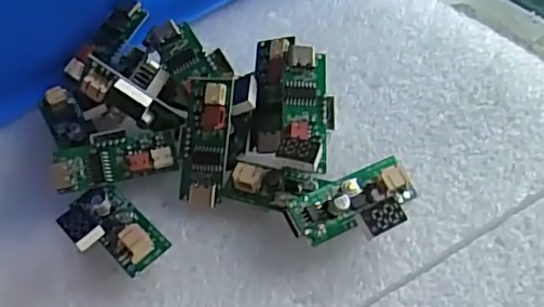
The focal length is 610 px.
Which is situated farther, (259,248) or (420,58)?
(420,58)

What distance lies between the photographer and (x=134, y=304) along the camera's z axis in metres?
0.167

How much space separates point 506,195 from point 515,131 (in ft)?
0.087

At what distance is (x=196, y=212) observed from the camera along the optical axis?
0.606 feet

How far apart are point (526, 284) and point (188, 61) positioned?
0.407 feet

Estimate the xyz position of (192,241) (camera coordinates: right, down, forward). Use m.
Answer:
(-0.023, 0.026, 0.178)

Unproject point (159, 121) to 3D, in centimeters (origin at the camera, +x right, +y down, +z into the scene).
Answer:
(-3.7, -1.1, 20.1)

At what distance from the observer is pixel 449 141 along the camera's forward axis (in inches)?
7.60

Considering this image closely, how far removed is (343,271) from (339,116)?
0.198ft

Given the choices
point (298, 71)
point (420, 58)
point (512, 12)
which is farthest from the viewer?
point (512, 12)

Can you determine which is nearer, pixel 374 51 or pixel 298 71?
pixel 298 71

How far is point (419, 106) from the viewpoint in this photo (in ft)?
0.672

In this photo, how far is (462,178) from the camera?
18.1 centimetres

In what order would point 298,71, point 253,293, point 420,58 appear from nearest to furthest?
point 253,293, point 298,71, point 420,58

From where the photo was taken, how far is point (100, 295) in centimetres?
17.0

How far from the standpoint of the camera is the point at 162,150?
0.191 metres

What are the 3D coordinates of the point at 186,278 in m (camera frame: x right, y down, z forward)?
(-0.024, 0.035, 0.170)

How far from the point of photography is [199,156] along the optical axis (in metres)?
0.187

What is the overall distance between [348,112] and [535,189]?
2.52 inches

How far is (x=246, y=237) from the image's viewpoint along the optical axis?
0.177 meters

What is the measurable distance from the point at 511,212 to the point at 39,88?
170 mm

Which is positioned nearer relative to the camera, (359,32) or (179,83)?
(179,83)

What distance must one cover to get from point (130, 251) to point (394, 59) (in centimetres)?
11.9
